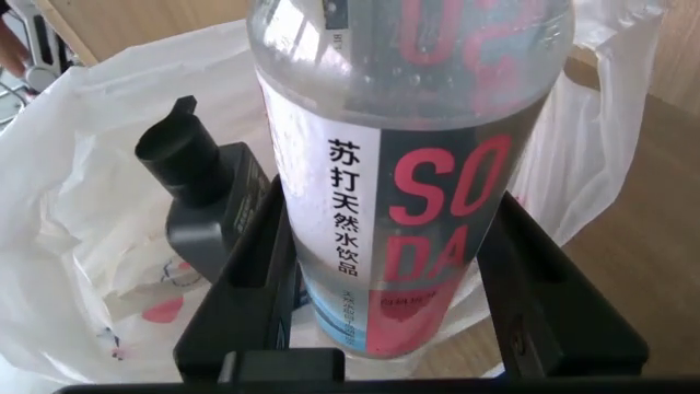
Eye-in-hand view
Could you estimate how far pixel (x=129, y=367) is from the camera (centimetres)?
Estimated at 16.9 centimetres.
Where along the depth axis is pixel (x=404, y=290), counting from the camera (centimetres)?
That's 8.8 centimetres.
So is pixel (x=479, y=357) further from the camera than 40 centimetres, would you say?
nope
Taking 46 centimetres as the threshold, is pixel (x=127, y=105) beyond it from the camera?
nope
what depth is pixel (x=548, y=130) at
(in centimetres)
That's 21.6 centimetres.
